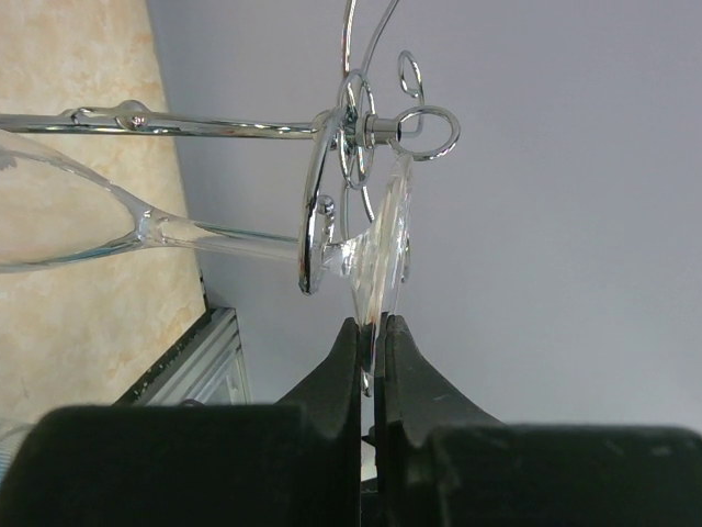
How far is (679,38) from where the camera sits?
1.524 ft

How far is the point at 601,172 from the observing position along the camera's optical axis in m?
0.542

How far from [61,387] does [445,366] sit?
502 mm

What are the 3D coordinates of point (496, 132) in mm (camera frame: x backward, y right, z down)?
(-560, 175, -157)

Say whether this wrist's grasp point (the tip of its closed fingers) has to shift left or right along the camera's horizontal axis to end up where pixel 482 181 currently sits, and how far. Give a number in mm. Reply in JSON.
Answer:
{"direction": "right", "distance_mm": 157}

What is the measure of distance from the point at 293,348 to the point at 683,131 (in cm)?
62.7

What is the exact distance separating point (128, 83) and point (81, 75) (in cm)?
6.4

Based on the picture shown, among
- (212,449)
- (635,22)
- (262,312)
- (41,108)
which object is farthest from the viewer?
(262,312)

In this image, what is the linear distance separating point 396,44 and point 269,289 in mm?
403

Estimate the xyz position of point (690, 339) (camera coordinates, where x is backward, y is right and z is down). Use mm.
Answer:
(-600, 452, 102)

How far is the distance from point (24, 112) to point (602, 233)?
0.618 meters

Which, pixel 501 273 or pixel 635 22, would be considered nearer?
pixel 635 22

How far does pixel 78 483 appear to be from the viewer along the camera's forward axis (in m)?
0.032

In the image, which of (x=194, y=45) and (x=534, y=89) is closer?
(x=534, y=89)

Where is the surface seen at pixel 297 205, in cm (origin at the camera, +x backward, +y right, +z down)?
(-68.1, -7.5, -8.2)

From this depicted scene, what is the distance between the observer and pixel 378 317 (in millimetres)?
139

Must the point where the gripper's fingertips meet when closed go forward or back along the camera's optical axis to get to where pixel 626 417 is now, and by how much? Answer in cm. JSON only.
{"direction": "back", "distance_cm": 11.6}

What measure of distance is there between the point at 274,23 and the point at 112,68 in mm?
194

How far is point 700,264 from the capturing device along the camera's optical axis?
55.4 cm

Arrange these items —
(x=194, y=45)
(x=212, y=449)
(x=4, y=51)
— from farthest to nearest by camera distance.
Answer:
(x=194, y=45)
(x=4, y=51)
(x=212, y=449)

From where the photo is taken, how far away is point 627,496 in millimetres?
29

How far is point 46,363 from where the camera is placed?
458mm

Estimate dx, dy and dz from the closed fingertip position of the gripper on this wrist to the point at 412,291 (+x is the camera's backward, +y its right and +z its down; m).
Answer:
(-0.539, 0.083, 0.021)

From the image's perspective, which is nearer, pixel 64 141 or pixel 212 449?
pixel 212 449

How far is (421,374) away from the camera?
94 millimetres

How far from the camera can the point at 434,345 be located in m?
0.720

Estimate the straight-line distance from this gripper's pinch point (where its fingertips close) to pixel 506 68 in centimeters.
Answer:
48.1
